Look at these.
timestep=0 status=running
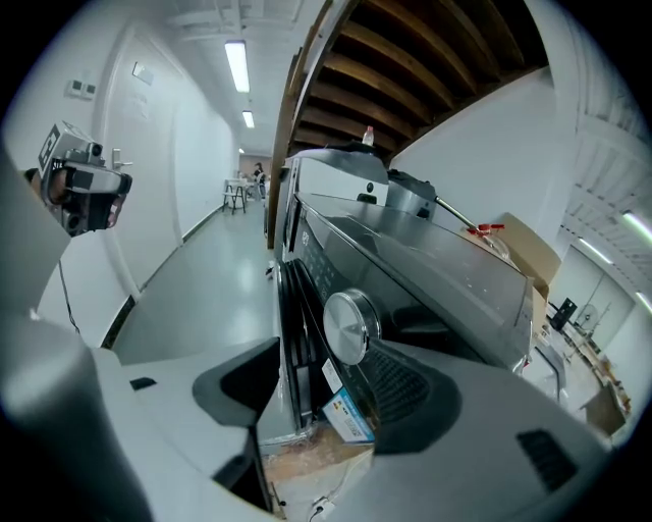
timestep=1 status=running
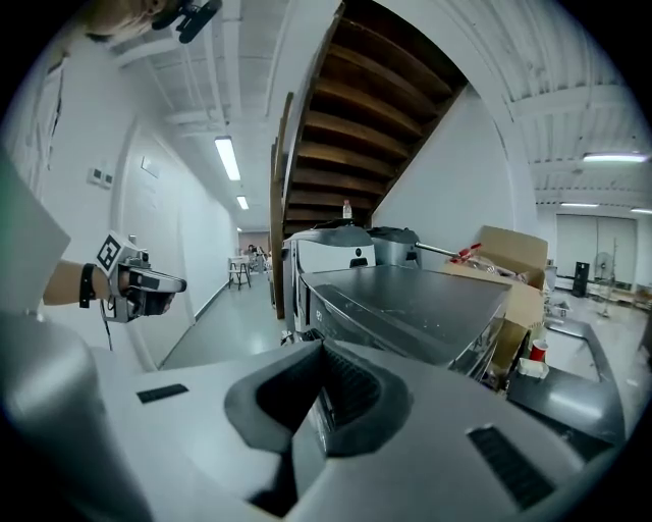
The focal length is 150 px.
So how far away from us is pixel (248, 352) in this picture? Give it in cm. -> 125.4 cm.
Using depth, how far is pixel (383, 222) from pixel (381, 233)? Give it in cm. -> 75.5 cm.
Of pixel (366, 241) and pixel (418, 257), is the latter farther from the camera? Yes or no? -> Yes.
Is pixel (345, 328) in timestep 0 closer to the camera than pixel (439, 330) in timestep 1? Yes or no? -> Yes.
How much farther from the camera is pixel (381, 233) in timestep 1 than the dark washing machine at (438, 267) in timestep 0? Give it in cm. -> 117.2 cm.
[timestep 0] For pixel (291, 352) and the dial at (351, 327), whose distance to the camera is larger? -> Pixel (291, 352).
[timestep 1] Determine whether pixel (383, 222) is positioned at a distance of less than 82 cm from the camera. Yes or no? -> No.
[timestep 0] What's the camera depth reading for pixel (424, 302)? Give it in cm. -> 7.9 cm.
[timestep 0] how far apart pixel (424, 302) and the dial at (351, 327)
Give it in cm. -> 5.8 cm.
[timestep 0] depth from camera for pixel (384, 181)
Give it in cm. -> 77.1 cm.
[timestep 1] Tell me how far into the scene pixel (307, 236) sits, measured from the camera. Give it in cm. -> 93.4 cm.
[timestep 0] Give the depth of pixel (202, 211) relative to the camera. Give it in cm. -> 212.9 cm.
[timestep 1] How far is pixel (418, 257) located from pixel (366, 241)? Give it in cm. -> 71.2 cm.
